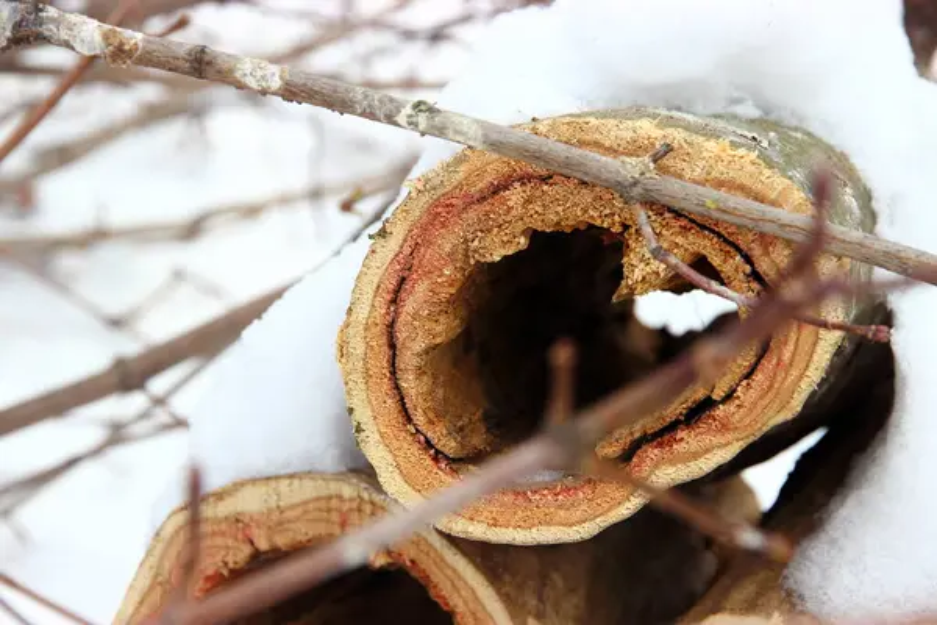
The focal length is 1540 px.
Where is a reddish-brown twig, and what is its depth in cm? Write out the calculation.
Position in the image: (726, 291)
Endpoints: (633, 210), (886, 341)
Size in the image = sqrt((886 - 633)**2 + (341 - 210)**2) = 285 px
True size ~ 7.0 cm
Distance = focal length * true size / size in the image = 1540 * 7.0 / 285 = 37.8 cm
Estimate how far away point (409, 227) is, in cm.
42.1
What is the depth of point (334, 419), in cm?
49.1
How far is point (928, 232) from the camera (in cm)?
47.7
